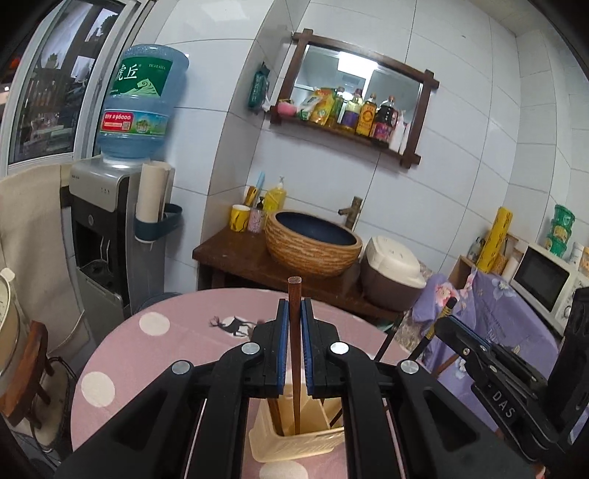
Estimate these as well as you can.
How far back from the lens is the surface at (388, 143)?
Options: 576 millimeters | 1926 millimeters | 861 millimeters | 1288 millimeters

861 millimeters

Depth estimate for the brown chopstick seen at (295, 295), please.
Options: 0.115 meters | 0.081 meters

0.115 meters

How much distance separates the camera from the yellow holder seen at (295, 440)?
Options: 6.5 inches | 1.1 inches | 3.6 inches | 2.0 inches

6.5 inches

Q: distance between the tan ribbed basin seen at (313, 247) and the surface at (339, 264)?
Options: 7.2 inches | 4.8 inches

4.8 inches

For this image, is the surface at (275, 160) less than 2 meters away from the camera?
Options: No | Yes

Yes

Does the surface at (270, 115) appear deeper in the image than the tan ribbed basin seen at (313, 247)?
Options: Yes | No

Yes

